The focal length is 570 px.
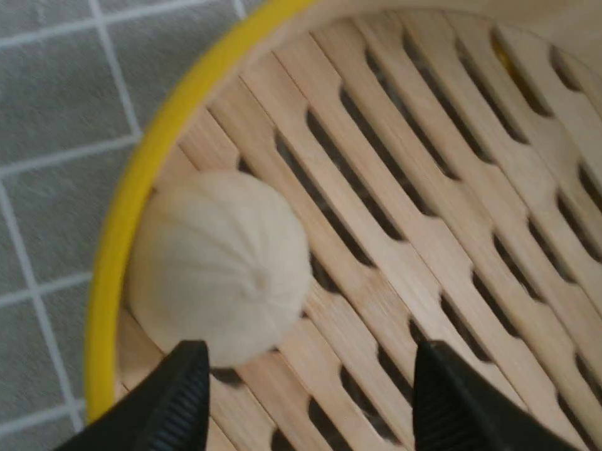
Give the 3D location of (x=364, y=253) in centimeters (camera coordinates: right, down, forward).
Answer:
(2.2, 1.0, 19.5)

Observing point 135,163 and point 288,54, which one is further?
point 288,54

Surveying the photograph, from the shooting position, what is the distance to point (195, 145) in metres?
0.181

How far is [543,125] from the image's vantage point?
0.670 ft

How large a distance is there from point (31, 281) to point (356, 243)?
116mm

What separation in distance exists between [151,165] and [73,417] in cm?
11.2

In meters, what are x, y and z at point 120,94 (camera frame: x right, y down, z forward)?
(-0.067, -0.049, 0.210)

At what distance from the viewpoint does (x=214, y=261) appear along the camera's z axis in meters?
0.143

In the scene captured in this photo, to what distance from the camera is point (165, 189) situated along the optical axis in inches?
6.01

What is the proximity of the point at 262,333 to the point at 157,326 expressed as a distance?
0.028m

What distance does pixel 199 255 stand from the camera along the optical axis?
14.3 centimetres

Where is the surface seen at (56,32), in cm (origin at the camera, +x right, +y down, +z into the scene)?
(-8.9, -7.0, 20.5)

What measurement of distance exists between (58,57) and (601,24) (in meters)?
0.183

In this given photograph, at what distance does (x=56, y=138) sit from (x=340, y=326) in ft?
0.400

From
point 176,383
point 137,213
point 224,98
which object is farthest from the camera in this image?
point 224,98

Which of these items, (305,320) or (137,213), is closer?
(137,213)

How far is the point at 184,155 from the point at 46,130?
0.061 meters

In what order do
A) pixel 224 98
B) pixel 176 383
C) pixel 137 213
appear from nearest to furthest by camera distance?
pixel 176 383
pixel 137 213
pixel 224 98

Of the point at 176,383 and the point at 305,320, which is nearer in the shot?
the point at 176,383

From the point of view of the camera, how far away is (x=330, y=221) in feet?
0.636

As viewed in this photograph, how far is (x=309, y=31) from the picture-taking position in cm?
18.5

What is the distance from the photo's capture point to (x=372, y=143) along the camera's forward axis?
0.645 ft

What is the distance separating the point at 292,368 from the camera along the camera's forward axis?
185 mm
